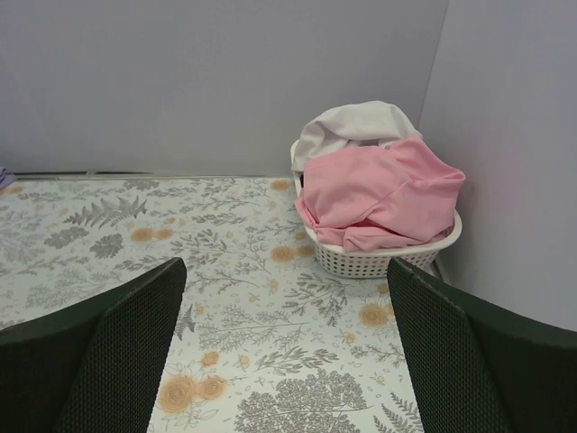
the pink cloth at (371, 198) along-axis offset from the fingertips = 25 cm.
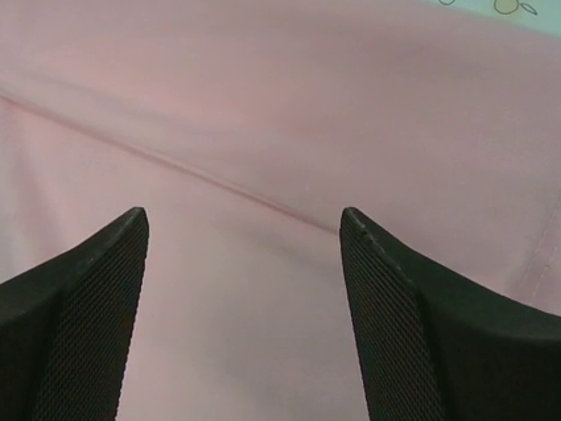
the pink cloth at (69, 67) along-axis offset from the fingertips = 12 cm.
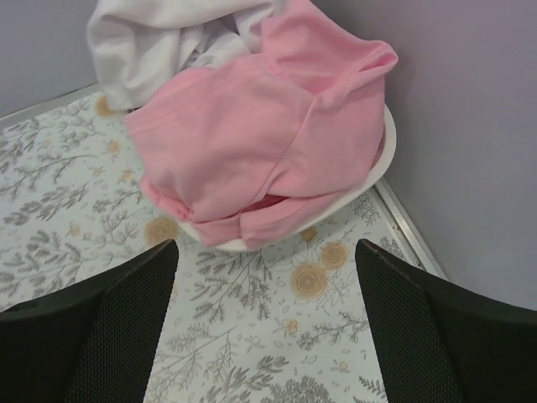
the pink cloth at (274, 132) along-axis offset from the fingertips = 12 cm.
